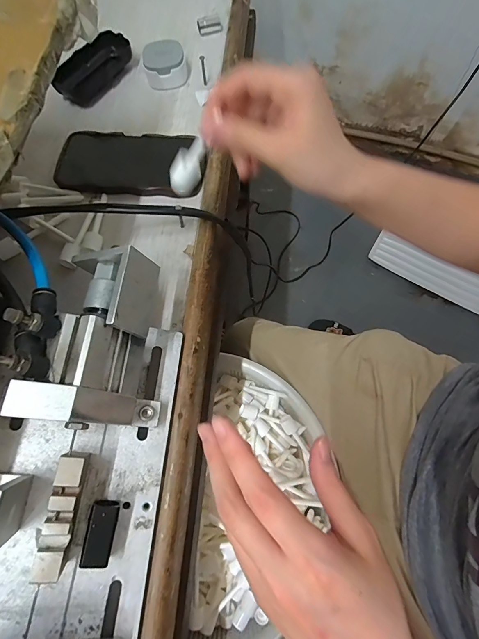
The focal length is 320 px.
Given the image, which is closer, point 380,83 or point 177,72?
point 177,72

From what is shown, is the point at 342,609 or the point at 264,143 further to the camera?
the point at 264,143

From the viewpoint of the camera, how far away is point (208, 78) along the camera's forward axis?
422 mm

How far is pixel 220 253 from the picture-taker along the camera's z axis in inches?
15.05

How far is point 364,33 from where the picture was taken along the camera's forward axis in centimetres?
95.6

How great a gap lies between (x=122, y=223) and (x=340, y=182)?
0.224m

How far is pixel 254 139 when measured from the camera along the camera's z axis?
0.234m

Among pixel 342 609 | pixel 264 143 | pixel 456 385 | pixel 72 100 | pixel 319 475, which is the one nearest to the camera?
pixel 342 609

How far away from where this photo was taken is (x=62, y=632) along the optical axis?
0.211m

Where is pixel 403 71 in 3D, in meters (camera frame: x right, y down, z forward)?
(0.500, -0.755, 0.986)

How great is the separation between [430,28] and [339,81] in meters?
0.294

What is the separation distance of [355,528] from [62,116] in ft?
1.730

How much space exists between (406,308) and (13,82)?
102.7 centimetres

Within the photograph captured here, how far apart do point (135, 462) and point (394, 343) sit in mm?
360

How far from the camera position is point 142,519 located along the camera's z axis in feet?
0.798

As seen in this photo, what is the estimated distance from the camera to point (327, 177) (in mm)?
246

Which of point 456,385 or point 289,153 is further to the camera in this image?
point 456,385

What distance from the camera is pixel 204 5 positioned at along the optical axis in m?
0.481

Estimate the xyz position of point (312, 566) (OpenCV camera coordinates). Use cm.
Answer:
(3.5, 12.0, 15.7)

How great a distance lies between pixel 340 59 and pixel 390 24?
0.632 ft

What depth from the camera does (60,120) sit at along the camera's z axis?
408mm

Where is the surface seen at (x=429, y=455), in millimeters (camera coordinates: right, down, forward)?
(189, 135, 322)

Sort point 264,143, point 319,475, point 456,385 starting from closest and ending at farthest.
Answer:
point 319,475 < point 264,143 < point 456,385
